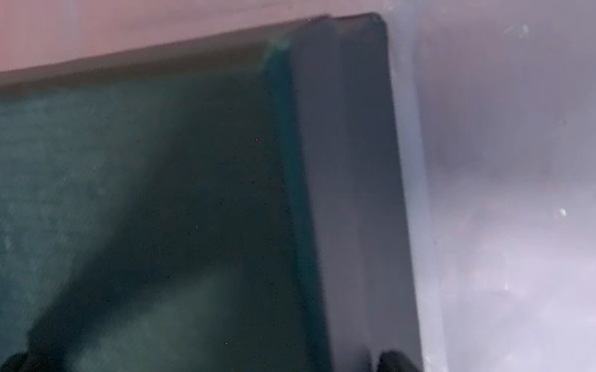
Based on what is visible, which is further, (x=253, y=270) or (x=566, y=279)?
(x=566, y=279)

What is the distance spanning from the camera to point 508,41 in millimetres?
137

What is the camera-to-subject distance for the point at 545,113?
0.454 ft

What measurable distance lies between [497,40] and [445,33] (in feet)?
0.04

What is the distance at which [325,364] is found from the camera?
7.2 cm

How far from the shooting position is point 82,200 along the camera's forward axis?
77 mm

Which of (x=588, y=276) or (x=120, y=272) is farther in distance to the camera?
(x=588, y=276)

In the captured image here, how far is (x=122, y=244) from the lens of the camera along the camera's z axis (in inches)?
3.03

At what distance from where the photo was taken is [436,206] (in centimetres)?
15.3

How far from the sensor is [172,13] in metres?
0.17

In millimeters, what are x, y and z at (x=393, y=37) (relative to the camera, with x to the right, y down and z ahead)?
(26, -40, 146)

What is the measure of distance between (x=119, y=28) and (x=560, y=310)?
160 millimetres

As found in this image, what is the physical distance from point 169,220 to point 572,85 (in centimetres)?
10.9

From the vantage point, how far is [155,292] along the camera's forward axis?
7.7 centimetres

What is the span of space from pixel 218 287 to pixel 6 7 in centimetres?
19.3

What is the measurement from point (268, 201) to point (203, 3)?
0.388ft

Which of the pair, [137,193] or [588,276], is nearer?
[137,193]

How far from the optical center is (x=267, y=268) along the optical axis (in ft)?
0.23

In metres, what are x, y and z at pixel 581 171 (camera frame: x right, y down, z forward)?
(0.068, -0.005, 0.139)

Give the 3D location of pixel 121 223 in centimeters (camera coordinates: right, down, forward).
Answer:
(-2.7, 0.5, 7.6)
